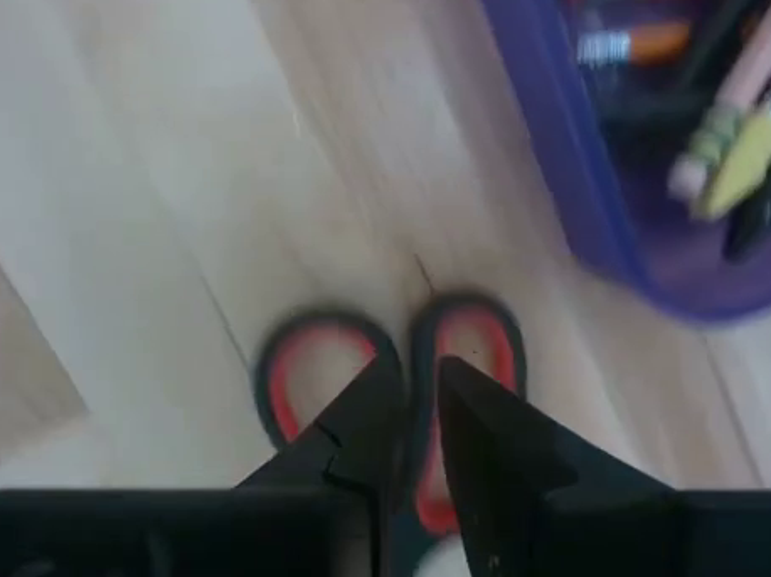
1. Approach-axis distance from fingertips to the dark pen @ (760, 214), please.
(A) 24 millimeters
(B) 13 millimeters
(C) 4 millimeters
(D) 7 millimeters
A
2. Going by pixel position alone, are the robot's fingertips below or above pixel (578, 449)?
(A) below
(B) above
B
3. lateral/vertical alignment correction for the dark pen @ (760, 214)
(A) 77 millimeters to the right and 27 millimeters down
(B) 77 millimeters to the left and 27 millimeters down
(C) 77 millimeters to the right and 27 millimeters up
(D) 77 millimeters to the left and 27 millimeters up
C
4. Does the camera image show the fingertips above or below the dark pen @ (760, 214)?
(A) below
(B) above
A
